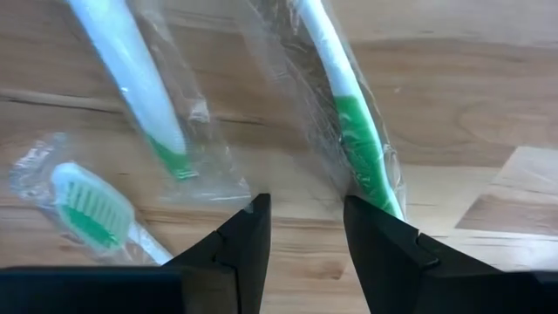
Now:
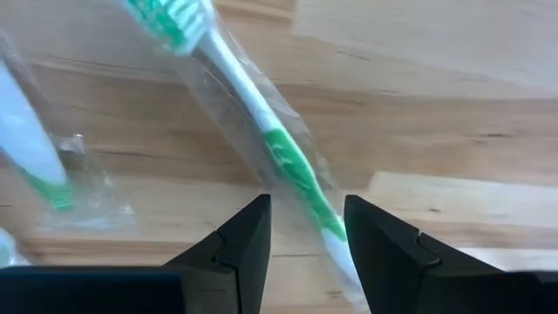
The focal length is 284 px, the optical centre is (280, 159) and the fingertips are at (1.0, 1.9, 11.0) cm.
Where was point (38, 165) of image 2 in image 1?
[164, 133]
